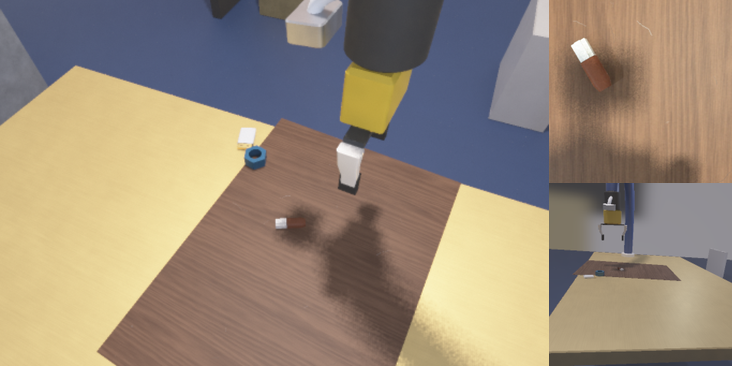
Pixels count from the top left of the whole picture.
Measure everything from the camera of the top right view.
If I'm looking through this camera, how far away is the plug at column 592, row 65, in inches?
9.7 in

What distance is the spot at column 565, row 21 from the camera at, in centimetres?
25.8 cm

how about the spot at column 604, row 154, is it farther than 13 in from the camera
no

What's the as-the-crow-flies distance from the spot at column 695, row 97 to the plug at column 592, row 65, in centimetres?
8.4 cm

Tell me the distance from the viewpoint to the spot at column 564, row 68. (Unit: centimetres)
26.1 cm

